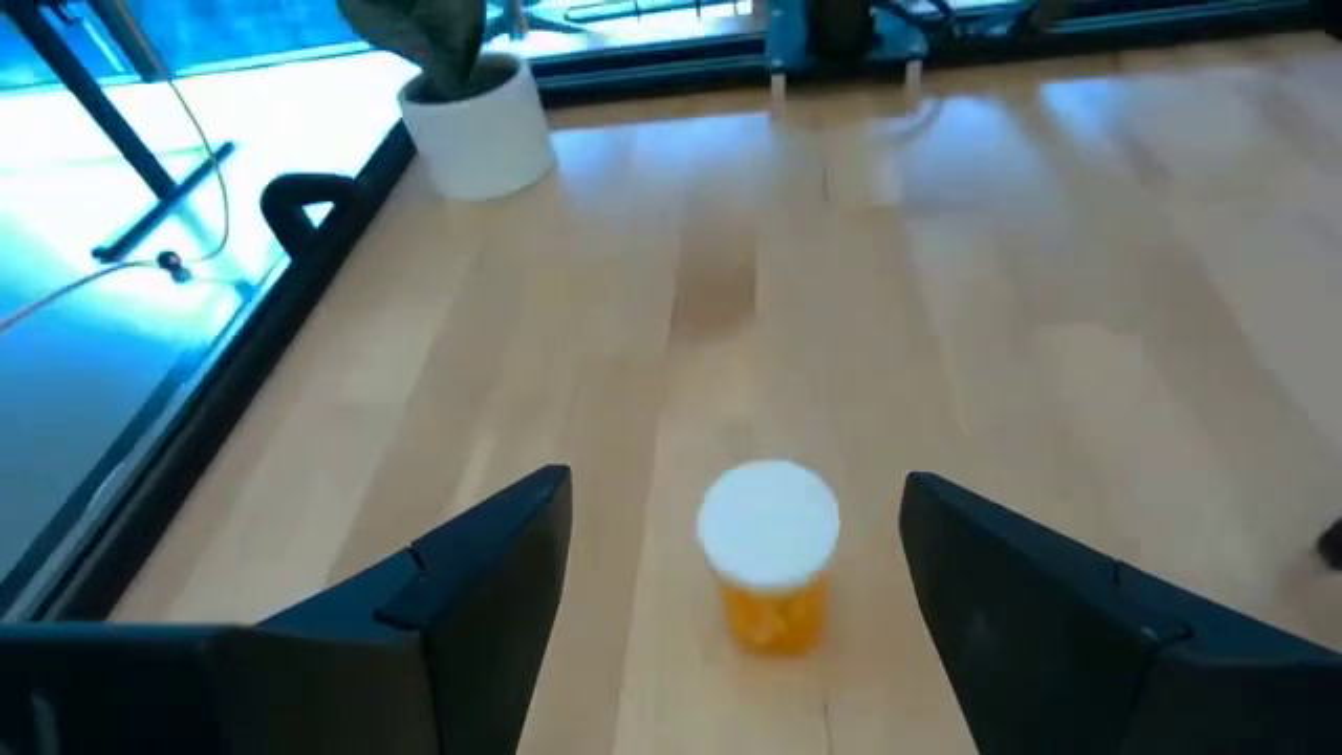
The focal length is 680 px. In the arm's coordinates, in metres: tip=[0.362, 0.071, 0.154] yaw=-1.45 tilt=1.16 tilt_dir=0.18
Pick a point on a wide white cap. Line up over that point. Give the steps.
Wide white cap: at (770, 506)
Going straight down, the gripper lands: below the picture
Gap right in the picture: about 0.006 m
Gap up in the picture: about 0.067 m
Picture right, in the arm's axes = (cos(yaw), sin(yaw)) = (cos(-1.45), sin(-1.45)) = (0.121, -0.993)
Picture up, in the arm's axes = (-sin(yaw), cos(yaw)) = (0.993, 0.121)
Move = gap right * picture right + gap up * picture up = 0.006 * (0.121, -0.993) + 0.067 * (0.993, 0.121) = (0.067, 0.002) m
New position = tip + move = (0.362, 0.071) + (0.067, 0.002) = (0.429, 0.073) m
Length of the move = sqrt(0.067^2 + 0.002^2) = 0.067 m
Lined up before the move (within 0.02 m)? 0.067 >= 0.02, so no
